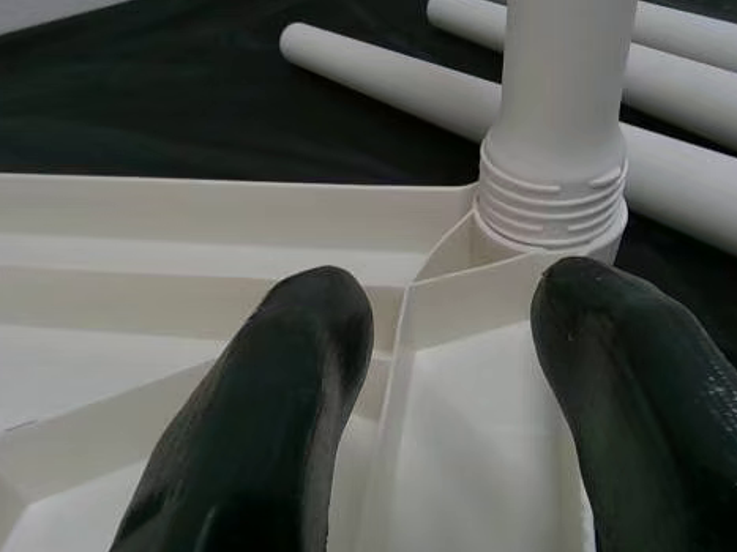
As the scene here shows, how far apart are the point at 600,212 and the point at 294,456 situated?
152mm

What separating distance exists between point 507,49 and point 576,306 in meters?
0.116

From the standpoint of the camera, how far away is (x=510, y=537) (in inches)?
6.20

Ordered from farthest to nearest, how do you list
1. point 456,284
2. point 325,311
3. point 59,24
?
1. point 59,24
2. point 456,284
3. point 325,311

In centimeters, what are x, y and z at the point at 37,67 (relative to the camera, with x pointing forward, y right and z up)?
(43.3, -22.0, 13.9)

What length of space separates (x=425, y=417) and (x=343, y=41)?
266 millimetres

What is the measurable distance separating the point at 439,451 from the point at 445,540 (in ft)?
0.086

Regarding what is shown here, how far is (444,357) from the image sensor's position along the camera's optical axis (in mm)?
199

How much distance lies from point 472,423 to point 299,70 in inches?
12.01

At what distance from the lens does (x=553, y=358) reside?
0.306ft

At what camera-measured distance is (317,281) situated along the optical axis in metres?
0.093

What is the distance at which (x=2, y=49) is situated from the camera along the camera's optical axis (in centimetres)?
44.1

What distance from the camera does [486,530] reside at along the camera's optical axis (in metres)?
0.159

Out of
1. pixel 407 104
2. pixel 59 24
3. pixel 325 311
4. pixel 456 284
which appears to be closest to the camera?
pixel 325 311

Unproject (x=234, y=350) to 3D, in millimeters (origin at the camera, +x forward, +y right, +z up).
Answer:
(74, -15, -8)

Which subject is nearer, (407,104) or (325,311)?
(325,311)

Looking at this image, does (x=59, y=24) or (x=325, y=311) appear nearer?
(x=325, y=311)

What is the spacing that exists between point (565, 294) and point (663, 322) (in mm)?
18

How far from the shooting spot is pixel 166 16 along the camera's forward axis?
0.482 meters

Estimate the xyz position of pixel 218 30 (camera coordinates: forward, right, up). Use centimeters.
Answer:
(47.0, -10.9, 18.0)

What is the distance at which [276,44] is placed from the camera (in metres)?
0.452

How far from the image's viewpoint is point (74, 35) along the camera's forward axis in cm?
45.9
